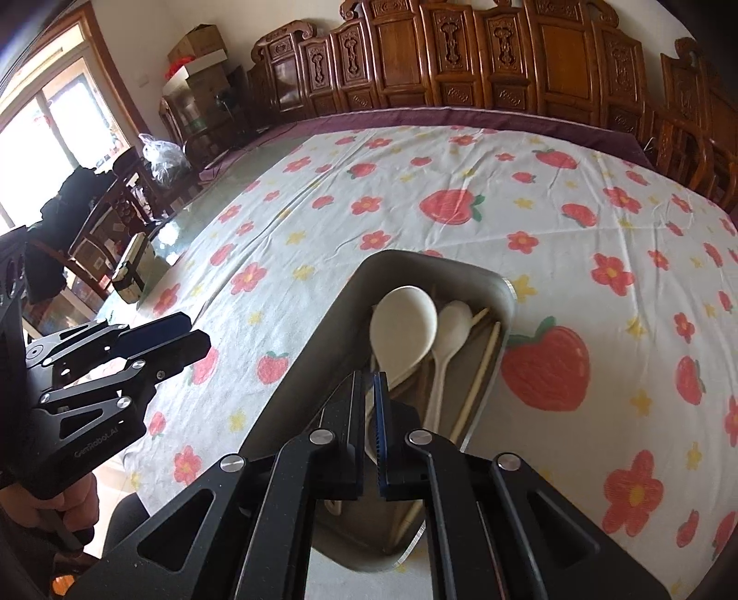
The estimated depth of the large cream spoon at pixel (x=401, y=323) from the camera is 8.0 in.
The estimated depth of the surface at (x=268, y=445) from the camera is 6.8 in.
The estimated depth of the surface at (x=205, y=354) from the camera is 5.9 in.
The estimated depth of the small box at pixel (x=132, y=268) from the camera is 16.4 in.
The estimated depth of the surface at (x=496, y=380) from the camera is 7.7 in.
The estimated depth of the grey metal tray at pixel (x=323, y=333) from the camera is 7.9 in.
